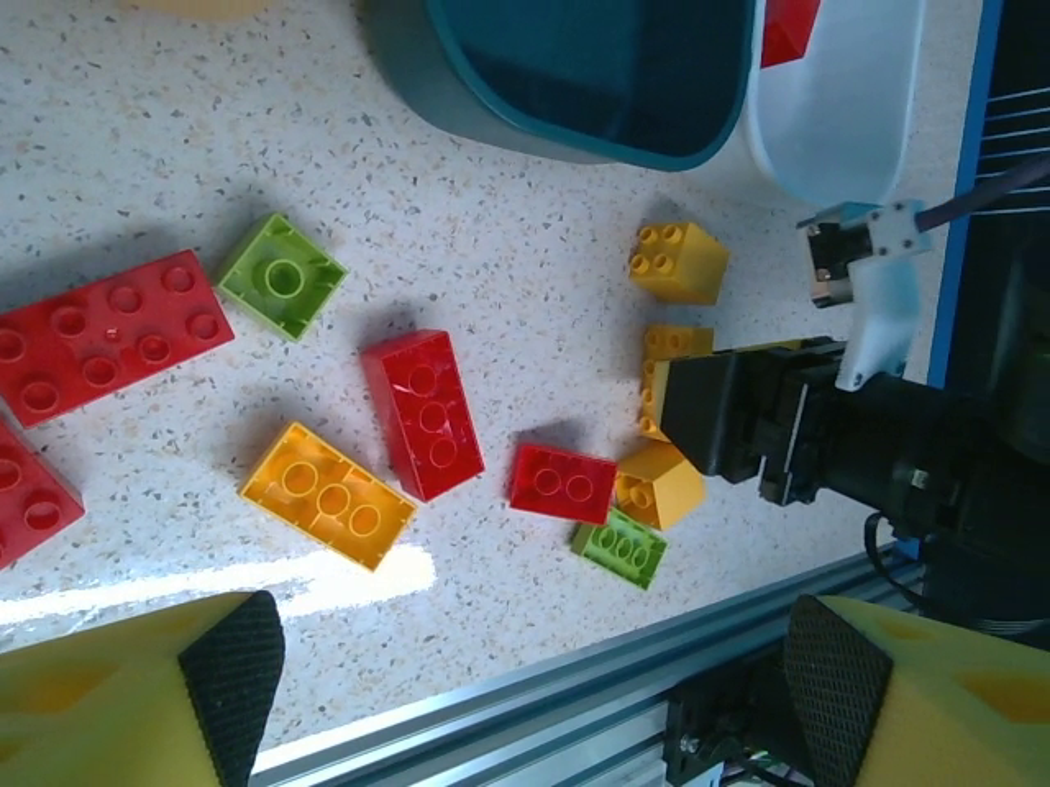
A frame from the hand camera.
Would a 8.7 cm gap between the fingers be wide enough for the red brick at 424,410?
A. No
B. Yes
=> B.
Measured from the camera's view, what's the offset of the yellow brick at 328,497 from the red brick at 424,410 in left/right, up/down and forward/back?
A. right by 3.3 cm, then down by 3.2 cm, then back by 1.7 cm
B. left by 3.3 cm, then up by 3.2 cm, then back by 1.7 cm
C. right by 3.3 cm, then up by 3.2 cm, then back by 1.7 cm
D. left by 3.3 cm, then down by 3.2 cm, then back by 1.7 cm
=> D.
